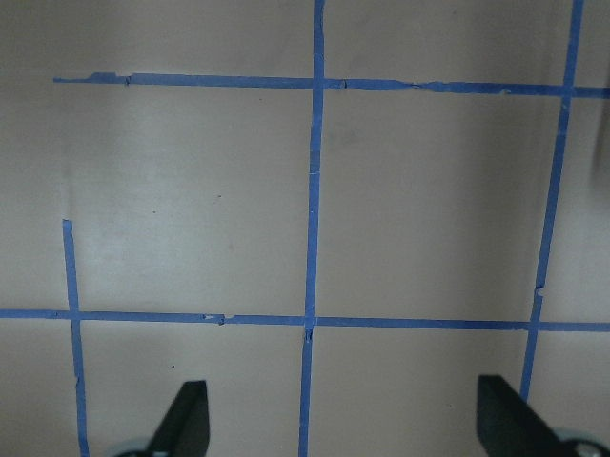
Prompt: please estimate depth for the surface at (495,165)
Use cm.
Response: 43.4 centimetres, roughly.

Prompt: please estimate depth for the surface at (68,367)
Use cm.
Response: 47.4 centimetres, roughly.

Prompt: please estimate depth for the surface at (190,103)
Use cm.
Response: 42.0 centimetres, roughly.

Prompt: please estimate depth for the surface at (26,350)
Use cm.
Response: 47.0 centimetres, roughly.

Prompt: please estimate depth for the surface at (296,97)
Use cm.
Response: 42.0 centimetres, roughly.

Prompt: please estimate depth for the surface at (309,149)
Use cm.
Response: 43.0 centimetres, roughly.

